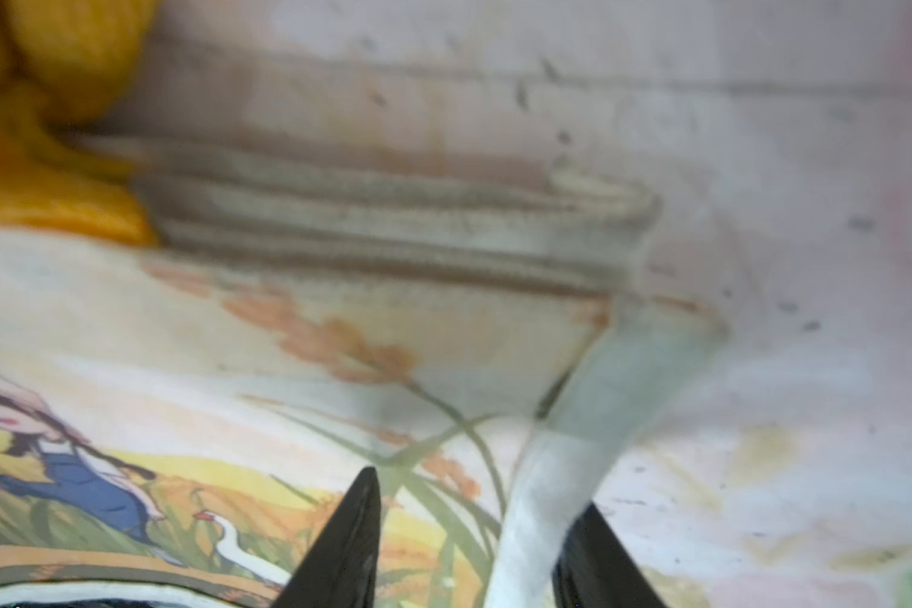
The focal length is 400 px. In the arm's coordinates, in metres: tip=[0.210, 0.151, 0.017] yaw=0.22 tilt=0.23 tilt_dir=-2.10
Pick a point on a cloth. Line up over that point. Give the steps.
Cloth: pixel (8, 49)
Spot straight below the gripper: (464, 461)
Offset right in the picture ≈ -0.062 m
Offset up in the picture ≈ 0.087 m
Picture right, in the arm's axes = (cos(yaw), sin(yaw)) = (cos(0.22), sin(0.22)) = (0.976, 0.218)
Picture up, in the arm's axes = (-sin(yaw), cos(yaw)) = (-0.218, 0.976)
Move = offset right * picture right + offset up * picture up = -0.062 * (0.976, 0.218) + 0.087 * (-0.218, 0.976) = (-0.079, 0.071) m
Target = tip + move = (0.210, 0.151) + (-0.079, 0.071) = (0.131, 0.222) m
Length of the move = sqrt((-0.079)^2 + 0.071^2) = 0.106 m
Lined up to begin with (within 0.02 m)? 0.106 >= 0.02, so no
